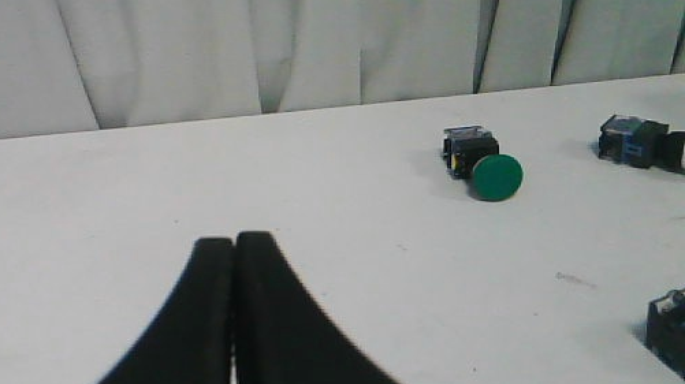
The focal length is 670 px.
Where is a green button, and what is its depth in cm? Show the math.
Location: (483, 164)
Opposite edges: (472, 178), (522, 178)
Apparent size = 522 - 472 = 50 px
Real size ≈ 3.6 cm
Distance = focal length * real size / apparent size = 670 * 3.6 / 50 = 48.2 cm
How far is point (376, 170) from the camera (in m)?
0.60
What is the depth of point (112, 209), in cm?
57.4
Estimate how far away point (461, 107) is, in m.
0.70
